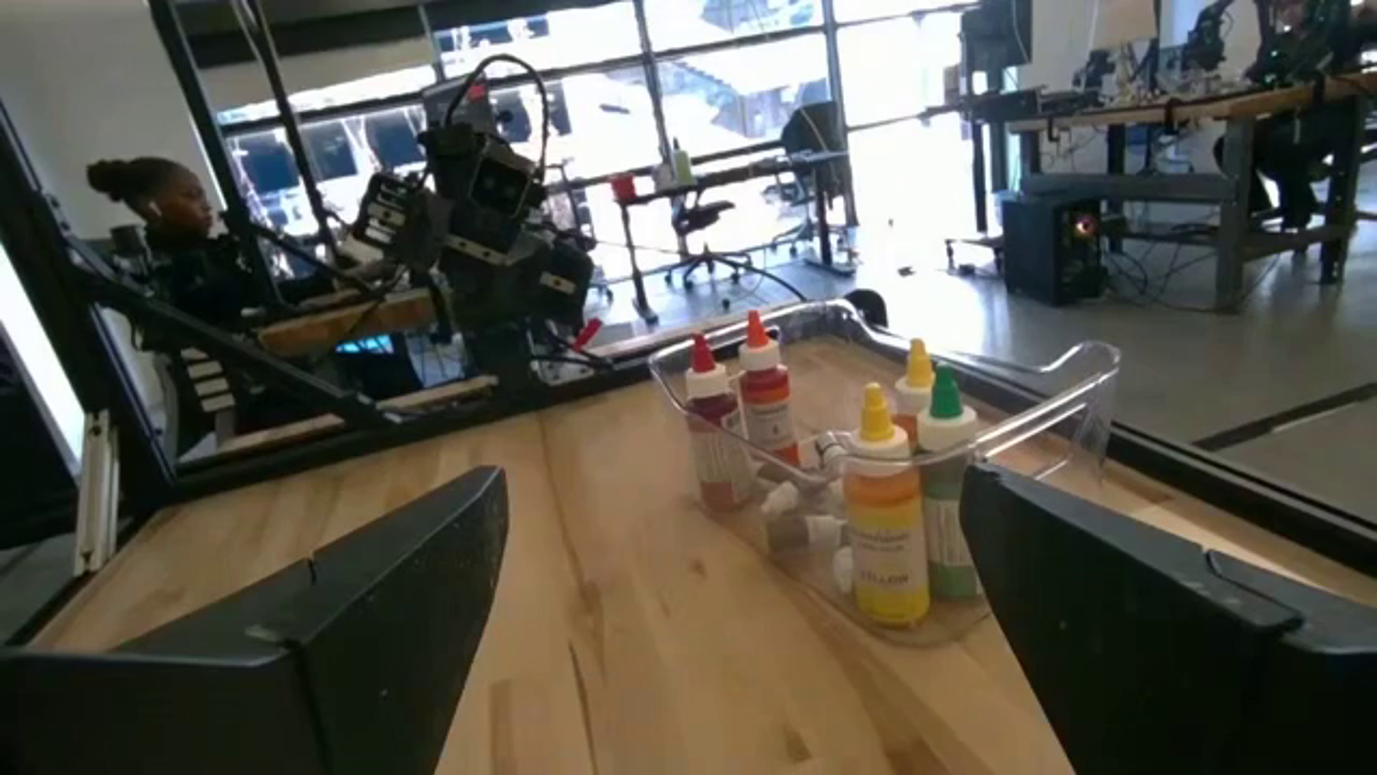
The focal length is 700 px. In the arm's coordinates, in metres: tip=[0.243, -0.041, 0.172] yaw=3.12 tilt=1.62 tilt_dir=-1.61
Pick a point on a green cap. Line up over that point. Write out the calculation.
Green cap: at (949, 407)
Spot straight below the gripper: below the picture
Gap right in the picture ≈ 0.100 m
Gap up in the picture ≈ 0.216 m
Picture right, in the arm's axes = (cos(yaw), sin(yaw)) = (cos(3.12), sin(3.12)) = (-1.000, 0.022)
Picture up, in the arm's axes = (-sin(yaw), cos(yaw)) = (-0.022, -1.000)
Move = gap right × picture right + gap up × picture up = 0.100 × (-1.000, 0.022) + 0.216 × (-0.022, -1.000) = (-0.105, -0.214) m
Goal = tip + move = (0.243, -0.041) + (-0.105, -0.214) = (0.138, -0.255) m
Distance to move = √((-0.105)² + (-0.214)²) = 0.238 m
Lined up already (within 0.02 m)? 0.238 ≥ 0.02, so no
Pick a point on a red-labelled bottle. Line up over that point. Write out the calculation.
Red-labelled bottle: at (719, 453)
Spot straight below the gripper: below the picture
Gap right in the picture ≈ -0.016 m
Gap up in the picture ≈ 0.343 m
Picture right, in the arm's axes = (cos(yaw), sin(yaw)) = (cos(3.12), sin(3.12)) = (-1.000, 0.022)
Picture up, in the arm's axes = (-sin(yaw), cos(yaw)) = (-0.022, -1.000)
Move = gap right × picture right + gap up × picture up = -0.016 × (-1.000, 0.022) + 0.343 × (-0.022, -1.000) = (0.008, -0.343) m
Goal = tip + move = (0.243, -0.041) + (0.008, -0.343) = (0.251, -0.384) m
Distance to move = √(0.008² + (-0.343)²) = 0.343 m
Lined up already (within 0.02 m)? 0.343 ≥ 0.02, so no
